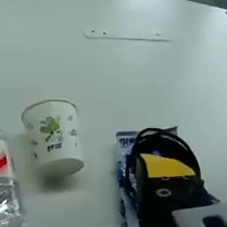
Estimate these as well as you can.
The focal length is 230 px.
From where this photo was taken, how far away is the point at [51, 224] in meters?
0.23
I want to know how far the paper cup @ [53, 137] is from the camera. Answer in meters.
0.24
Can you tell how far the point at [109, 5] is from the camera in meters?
0.83
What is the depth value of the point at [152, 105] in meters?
0.43
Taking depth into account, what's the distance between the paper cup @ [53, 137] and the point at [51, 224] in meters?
0.10
